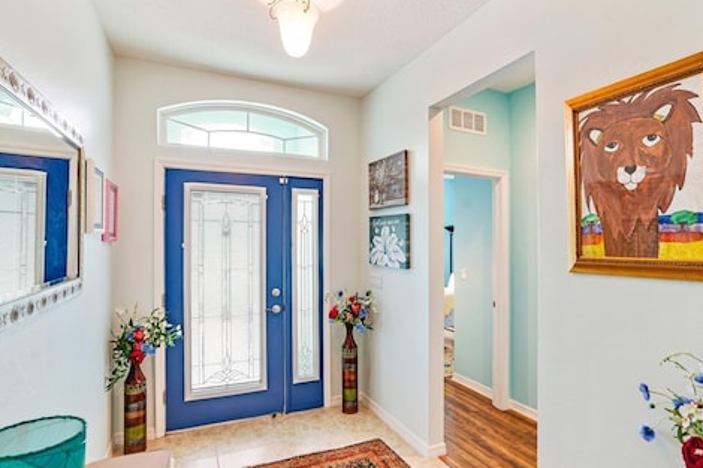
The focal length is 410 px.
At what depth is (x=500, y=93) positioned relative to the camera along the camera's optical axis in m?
3.74

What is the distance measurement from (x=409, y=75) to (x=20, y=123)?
8.00 ft

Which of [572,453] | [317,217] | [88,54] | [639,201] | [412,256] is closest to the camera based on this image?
[639,201]

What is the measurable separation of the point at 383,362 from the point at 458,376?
1.37m

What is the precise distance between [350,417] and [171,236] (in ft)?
6.92

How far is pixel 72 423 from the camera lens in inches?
35.3

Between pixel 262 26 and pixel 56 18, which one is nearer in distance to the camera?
pixel 56 18

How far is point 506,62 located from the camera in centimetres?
216

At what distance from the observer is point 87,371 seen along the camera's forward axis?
2.33m

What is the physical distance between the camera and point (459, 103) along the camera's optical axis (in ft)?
11.8

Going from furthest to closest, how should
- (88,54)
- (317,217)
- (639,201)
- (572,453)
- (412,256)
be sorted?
(317,217)
(412,256)
(88,54)
(572,453)
(639,201)

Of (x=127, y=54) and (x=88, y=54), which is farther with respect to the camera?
(x=127, y=54)

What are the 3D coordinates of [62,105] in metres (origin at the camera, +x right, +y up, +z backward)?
(-1.23, 0.55, -1.89)

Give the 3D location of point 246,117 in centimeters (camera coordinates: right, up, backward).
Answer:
(-89, 100, -366)

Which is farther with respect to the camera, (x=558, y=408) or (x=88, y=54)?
(x=88, y=54)

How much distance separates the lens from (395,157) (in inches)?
126

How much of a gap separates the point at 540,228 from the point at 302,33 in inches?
58.4

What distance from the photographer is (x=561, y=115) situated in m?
1.82

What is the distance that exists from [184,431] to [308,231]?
190 cm

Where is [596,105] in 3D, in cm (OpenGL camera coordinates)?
(102, 53, -163)

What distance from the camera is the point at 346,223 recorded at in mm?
3857

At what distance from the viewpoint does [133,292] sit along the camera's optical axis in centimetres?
323

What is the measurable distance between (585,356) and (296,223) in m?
2.61
